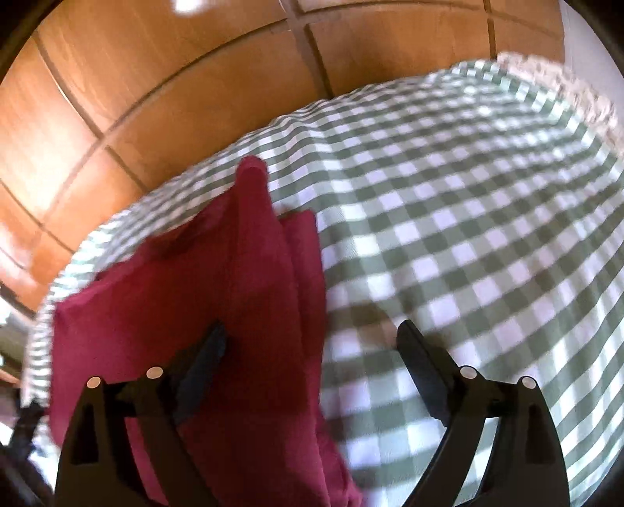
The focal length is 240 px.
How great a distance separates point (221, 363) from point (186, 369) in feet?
0.110

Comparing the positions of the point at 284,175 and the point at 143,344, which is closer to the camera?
the point at 143,344

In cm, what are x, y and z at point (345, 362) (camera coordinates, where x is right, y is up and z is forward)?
(1.6, -4.9, 11.0)

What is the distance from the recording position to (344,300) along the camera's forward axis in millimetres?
130

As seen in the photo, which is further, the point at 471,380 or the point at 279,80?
the point at 279,80

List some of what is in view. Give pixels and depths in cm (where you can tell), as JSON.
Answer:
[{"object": "flowered sheet", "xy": [566, 86]}, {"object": "red cloth", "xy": [218, 273]}, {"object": "bedspread", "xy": [468, 234], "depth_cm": 12.8}]

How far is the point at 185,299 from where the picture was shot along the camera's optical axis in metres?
0.142

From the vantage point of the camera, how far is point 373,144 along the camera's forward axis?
0.198 metres

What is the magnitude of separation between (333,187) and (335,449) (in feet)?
0.565

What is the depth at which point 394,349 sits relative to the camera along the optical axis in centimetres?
10.7

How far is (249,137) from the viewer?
0.289 metres

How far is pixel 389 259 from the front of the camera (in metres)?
0.137

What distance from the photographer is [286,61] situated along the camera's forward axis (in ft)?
0.895

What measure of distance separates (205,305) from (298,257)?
0.213 feet

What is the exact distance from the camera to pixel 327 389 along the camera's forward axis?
10.5 cm

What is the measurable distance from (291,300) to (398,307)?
56 mm

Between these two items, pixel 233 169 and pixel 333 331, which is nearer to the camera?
pixel 333 331

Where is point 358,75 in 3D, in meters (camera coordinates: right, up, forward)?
(0.075, 0.308, 0.304)
